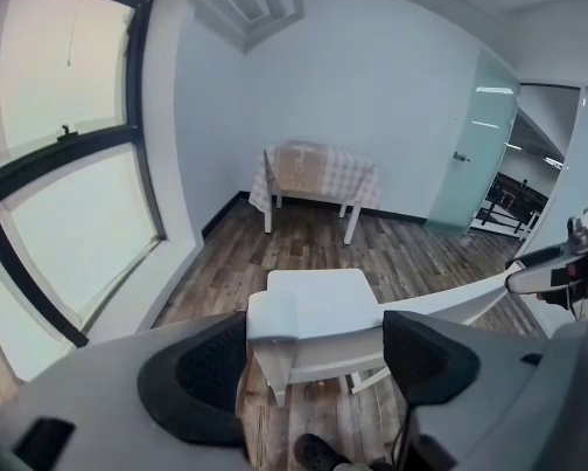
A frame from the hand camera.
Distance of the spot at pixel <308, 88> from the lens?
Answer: around 135.6 centimetres
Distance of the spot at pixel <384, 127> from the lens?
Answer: around 145.5 centimetres
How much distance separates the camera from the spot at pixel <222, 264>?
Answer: around 123.6 centimetres
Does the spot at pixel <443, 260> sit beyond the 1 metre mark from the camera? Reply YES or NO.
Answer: YES
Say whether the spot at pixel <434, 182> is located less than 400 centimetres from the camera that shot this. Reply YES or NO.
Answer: YES
